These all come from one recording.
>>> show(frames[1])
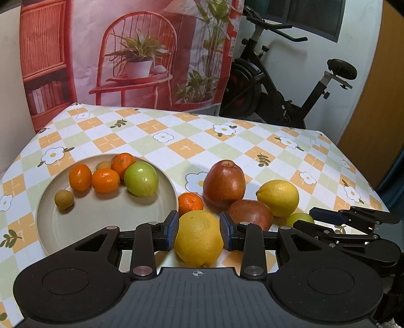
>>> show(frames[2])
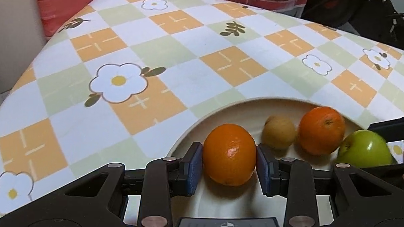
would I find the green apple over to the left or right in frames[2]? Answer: right
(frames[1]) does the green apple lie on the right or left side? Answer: left
